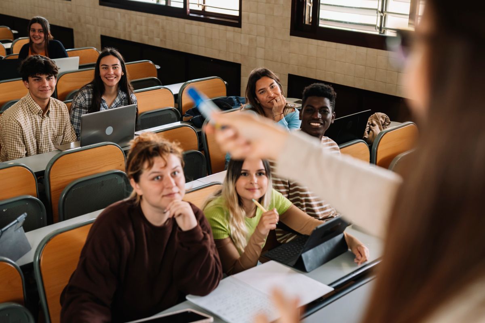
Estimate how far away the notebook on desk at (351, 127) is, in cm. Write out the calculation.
Edges: (325, 135), (371, 110)
Physical span: about 37.6 cm
Apparent span = sqrt((371 - 325)^2 + (135 - 110)^2) = 52 px
Focal length: about 530 px
Depth = focal length * physical span / apparent span = 530 * 37.6 / 52 = 383.2 cm
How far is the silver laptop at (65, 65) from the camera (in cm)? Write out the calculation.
Edges: (55, 63), (79, 58)
Physical span: about 27.0 cm
Apparent span = sqrt((79 - 55)^2 + (63 - 58)^2) = 25 px
Depth = focal length * physical span / apparent span = 530 * 27.0 / 25 = 572.4 cm
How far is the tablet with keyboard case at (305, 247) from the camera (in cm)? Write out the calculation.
Edges: (268, 259), (345, 220)
Physical span: about 37.7 cm
Apparent span = sqrt((345 - 268)^2 + (259 - 220)^2) = 86 px
Depth = focal length * physical span / apparent span = 530 * 37.7 / 86 = 232.3 cm
